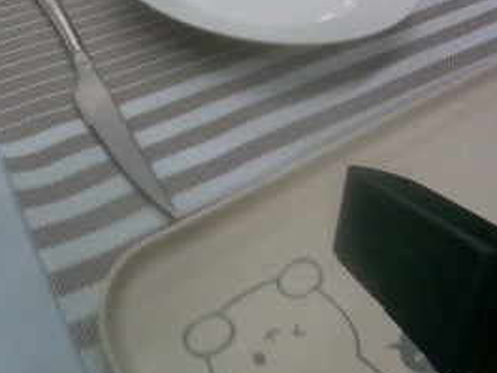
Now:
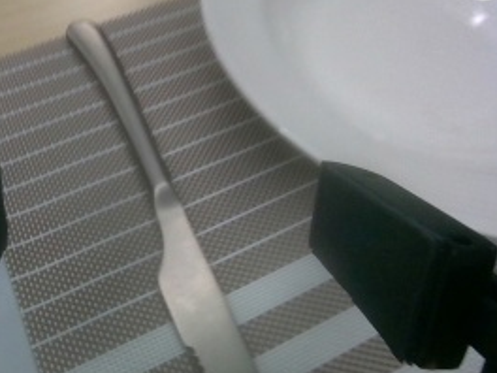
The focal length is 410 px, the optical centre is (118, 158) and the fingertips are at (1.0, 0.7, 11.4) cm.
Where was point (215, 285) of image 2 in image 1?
[111, 99]
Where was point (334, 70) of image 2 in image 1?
out of view
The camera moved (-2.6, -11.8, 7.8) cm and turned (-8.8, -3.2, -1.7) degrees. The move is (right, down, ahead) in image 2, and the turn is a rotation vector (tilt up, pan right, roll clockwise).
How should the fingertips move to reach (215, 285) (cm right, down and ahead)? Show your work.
Same point in image 1: (111, 99)
Lens distortion: small
Corrected for the turn = (111, 99) rotated by (8.8, 3.2, 1.7) degrees = (137, 33)
Parallax in y = 33 - 285 = -252 px
Pixels from centre = 33 - 158 = -125 px
Depth = (focal length · move down - pixels from centre · move ahead) / parallax = (410 · (-11.8) - (-125) · 7.8) / (-252) = (-4838 - (-975)) / (-252) = -3863 / (-252) = 15.3 cm
Right of the camera = (x - centre x) · depth / focal length = (215 - 118) · 15.3 / 410 = 3.6 cm
Down from the camera = (y - centre y) · depth / focal length = (285 - 158) · 15.3 / 410 = 4.7 cm
From the fingertips = (right, down, depth) - fingertips = (3.6, 4.7, 15.3) - (1.0, 0.7, 11.4) = (2.6, 4.0, 3.9) cm
Is that point where the fingertips would close? no
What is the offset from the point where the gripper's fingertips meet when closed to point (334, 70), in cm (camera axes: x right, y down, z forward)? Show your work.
Same point in image 1: out of view, so can't triangulate
Depth by eye ≈ 19.0 cm
Right of the camera = (x - centre x) · depth / focal length = (334 - 118) · 19.0 / 410 = 10.0 cm
Down from the camera = (y - centre y) · depth / focal length = (70 - 158) · 19.0 / 410 = -4.1 cm
From the fingertips = (right, down, depth) - fingertips = (10.0, -4.1, 19.0) - (1.0, 0.7, 11.4) = (9.0, -4.8, 7.6) cm
Is that point where the fingertips would close? no
